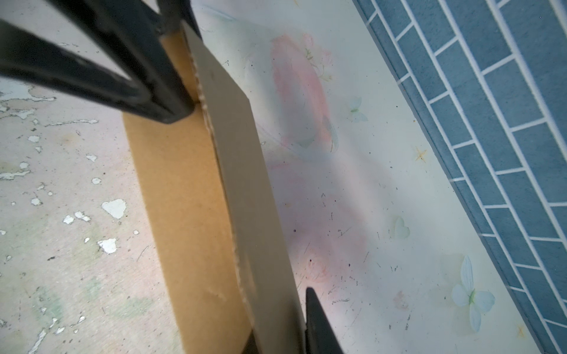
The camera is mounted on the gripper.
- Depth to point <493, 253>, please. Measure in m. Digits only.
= 0.417
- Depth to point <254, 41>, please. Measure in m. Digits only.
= 0.289
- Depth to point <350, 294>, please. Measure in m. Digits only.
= 0.282
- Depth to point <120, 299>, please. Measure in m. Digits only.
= 0.199
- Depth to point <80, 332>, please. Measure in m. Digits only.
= 0.187
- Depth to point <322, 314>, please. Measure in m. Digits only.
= 0.076
